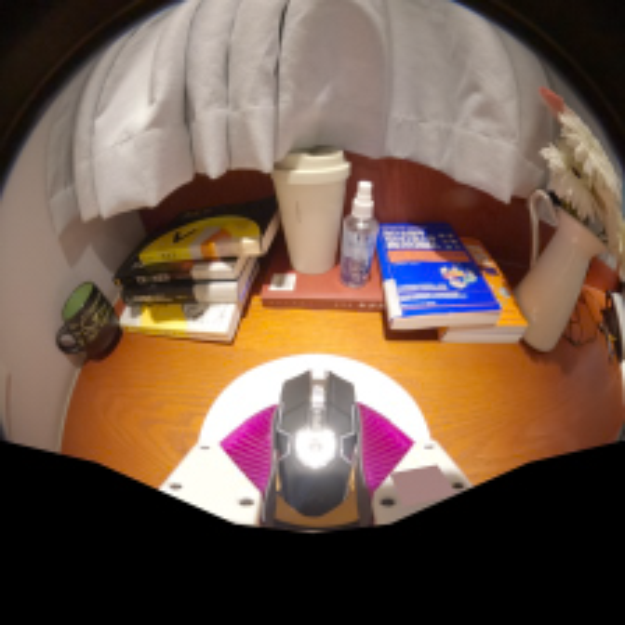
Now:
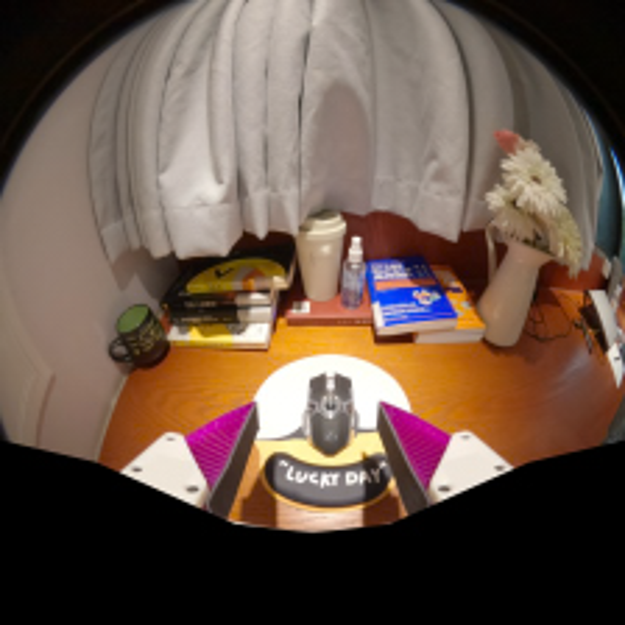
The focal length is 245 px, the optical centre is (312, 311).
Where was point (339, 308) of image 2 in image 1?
[336, 285]
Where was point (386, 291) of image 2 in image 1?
[404, 265]
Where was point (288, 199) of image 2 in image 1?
[256, 117]
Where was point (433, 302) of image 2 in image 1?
[469, 285]
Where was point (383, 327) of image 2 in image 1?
[400, 318]
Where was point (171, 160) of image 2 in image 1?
[109, 99]
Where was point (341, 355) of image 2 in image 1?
[337, 355]
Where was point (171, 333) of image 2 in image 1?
[123, 316]
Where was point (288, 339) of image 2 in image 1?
[263, 327]
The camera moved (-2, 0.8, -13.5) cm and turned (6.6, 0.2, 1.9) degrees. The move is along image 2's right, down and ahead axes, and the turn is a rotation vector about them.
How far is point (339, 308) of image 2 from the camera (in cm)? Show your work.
Same point in image 1: (336, 285)
Lens distortion: small
Without the rotation = (336, 285) rotated by (-6.6, -0.2, -1.9) degrees = (335, 313)
Shift in y = 313 - 308 = 5 px, too small to triangulate
Depth by eye ≈ 46.2 cm
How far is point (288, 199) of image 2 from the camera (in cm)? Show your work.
Same point in image 1: (256, 117)
Lens distortion: too large to triangulate
Depth by eye ≈ 30.1 cm
